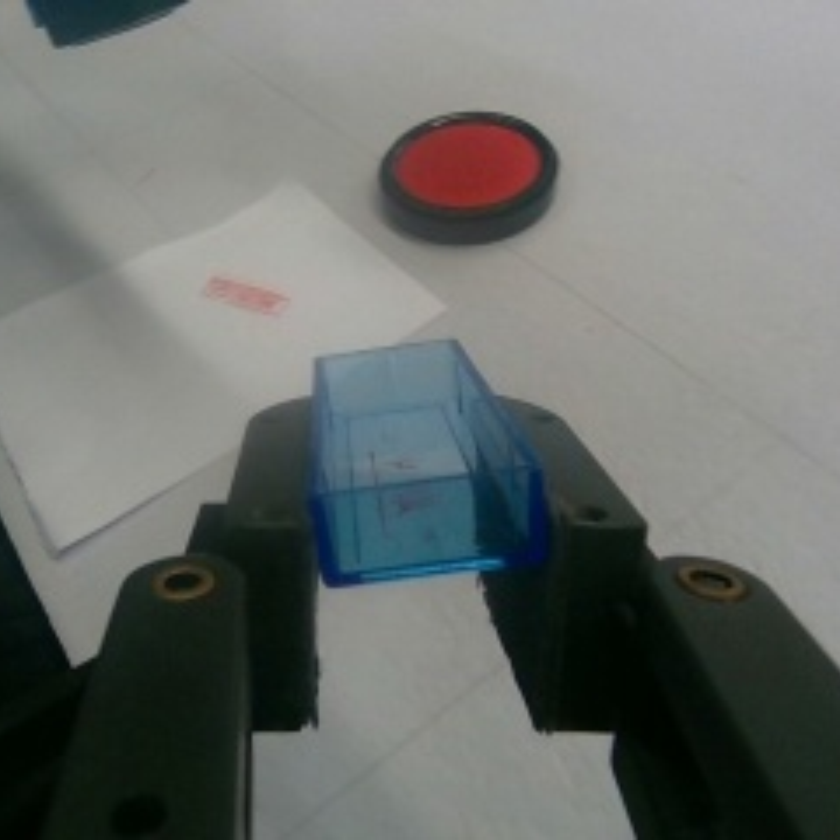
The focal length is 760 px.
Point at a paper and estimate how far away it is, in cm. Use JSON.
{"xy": [124, 376], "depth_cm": 27.2}
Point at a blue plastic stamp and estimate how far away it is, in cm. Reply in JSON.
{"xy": [411, 505], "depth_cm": 8.1}
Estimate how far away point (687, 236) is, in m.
0.272
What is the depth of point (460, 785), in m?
0.177
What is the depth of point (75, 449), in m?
0.255
